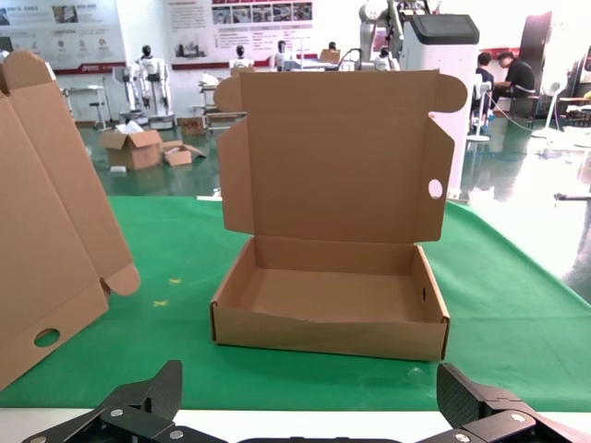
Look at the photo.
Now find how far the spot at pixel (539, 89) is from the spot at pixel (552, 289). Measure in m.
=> 5.235 meters
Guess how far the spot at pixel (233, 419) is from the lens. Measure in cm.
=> 31.3 centimeters
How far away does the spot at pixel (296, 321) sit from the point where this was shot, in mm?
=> 373 millimeters
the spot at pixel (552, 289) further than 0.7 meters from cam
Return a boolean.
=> False
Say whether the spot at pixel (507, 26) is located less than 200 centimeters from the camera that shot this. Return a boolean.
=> False
